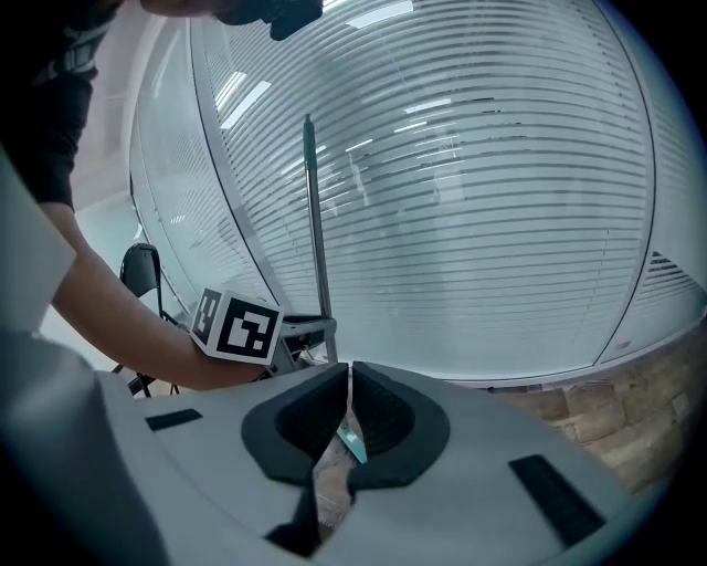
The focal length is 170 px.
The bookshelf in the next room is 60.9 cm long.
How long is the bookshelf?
The bookshelf is 60.9 cm long.
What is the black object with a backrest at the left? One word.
Chair
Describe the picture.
A fisheye view past a gripper's jaws shows a person's arm beside a cube with black-and-white markers, an upright pole, and glass panels with horizontal blinds.
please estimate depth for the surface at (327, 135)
29.3 cm.
